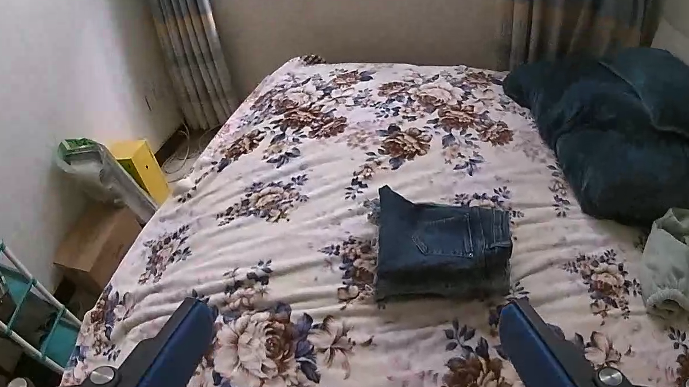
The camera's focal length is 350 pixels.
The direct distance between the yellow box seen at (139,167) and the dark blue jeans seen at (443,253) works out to 1306 mm.
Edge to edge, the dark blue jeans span 237 mm.
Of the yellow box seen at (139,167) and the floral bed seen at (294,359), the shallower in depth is the floral bed.
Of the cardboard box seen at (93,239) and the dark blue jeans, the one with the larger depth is the cardboard box.
